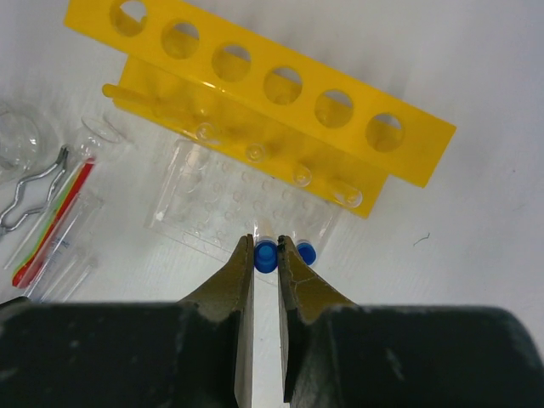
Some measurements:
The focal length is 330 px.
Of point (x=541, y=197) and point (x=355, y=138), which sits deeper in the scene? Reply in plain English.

Between point (x=541, y=197) and point (x=355, y=138), the greater distance from the camera belongs to point (x=541, y=197).

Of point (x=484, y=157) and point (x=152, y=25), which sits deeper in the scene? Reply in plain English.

Between point (x=484, y=157) and point (x=152, y=25), the greater distance from the camera belongs to point (x=484, y=157).

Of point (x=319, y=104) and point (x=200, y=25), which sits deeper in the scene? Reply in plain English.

Between point (x=319, y=104) and point (x=200, y=25), the greater distance from the camera belongs to point (x=319, y=104).

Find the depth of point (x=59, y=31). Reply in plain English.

Point (x=59, y=31) sits 276 millimeters from the camera.

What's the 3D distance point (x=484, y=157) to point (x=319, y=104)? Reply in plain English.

distance from point (x=484, y=157) to point (x=319, y=104) is roughly 146 millimeters

